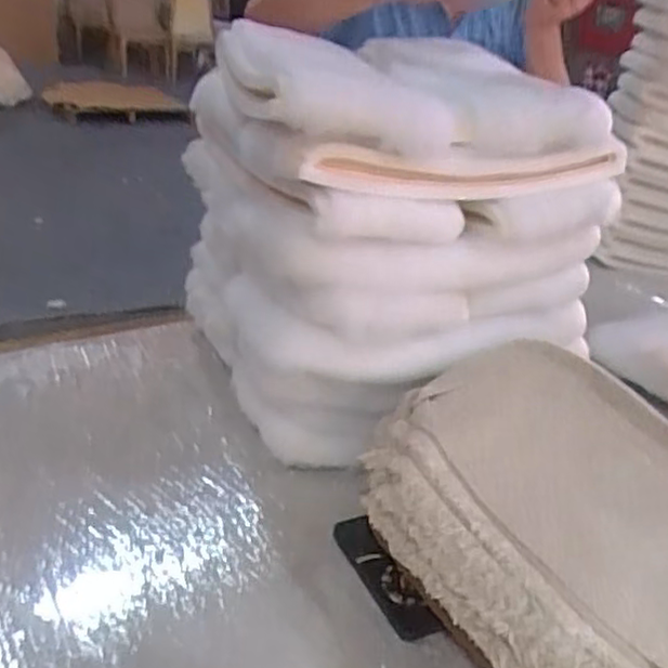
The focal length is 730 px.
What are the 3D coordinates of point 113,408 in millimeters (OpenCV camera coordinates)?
(-315, 106, 1044)

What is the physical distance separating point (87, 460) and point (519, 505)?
551mm

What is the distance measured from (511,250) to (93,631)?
24.15 inches

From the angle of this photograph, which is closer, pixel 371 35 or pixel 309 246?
pixel 309 246

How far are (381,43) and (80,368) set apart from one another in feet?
2.211

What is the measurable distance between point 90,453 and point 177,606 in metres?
0.295

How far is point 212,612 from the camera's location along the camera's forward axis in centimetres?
74.2

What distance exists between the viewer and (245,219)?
0.872m

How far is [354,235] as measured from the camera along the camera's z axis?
0.781 meters

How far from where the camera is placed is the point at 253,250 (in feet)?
2.878

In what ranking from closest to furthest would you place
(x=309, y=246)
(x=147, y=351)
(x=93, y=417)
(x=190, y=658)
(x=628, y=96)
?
1. (x=190, y=658)
2. (x=309, y=246)
3. (x=93, y=417)
4. (x=147, y=351)
5. (x=628, y=96)

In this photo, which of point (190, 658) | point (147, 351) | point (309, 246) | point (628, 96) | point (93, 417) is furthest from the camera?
point (628, 96)

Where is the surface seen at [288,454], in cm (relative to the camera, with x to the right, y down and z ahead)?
(-6.0, 15.7, 95.9)

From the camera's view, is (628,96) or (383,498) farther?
(628,96)

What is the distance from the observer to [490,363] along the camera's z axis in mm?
842

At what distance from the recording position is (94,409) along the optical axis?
1.036m

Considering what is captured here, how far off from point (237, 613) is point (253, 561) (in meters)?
0.073

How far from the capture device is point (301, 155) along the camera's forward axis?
0.725 m

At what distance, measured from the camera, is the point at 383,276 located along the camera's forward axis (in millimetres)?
813

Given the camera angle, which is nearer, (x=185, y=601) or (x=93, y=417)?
(x=185, y=601)

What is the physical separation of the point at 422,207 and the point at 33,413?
60.2 centimetres

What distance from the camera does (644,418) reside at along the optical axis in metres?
0.802

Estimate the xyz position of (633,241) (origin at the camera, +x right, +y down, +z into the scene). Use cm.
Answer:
(68.4, -21.0, 165.2)
